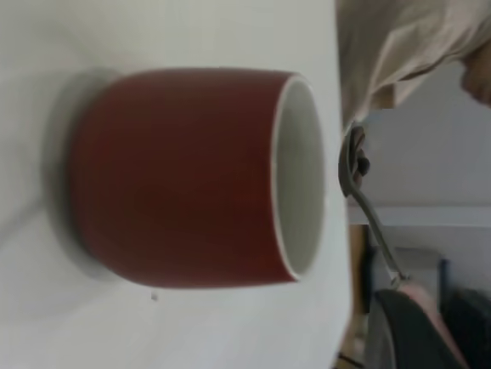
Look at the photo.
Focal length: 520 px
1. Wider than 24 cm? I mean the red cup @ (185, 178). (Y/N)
N
